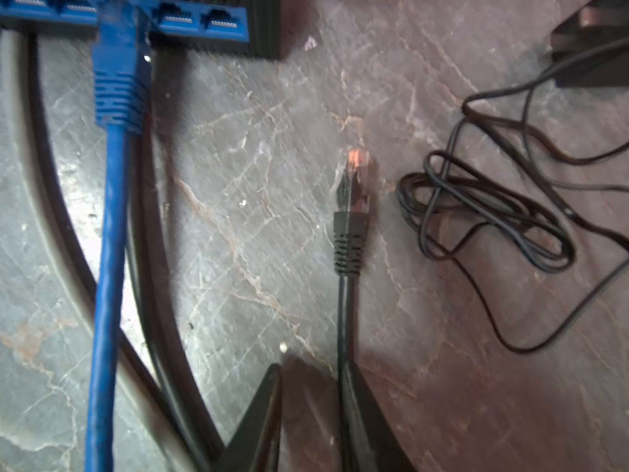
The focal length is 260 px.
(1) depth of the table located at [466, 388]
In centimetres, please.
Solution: 11.3cm from the camera.
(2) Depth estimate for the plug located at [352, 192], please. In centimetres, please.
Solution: That's 9.9cm.
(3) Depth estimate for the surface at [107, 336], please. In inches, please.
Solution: It's roughly 3.0in from the lens.
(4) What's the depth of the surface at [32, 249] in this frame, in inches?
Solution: Around 3.5in.
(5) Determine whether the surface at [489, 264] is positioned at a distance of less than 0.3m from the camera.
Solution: yes
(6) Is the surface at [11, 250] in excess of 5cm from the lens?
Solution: yes
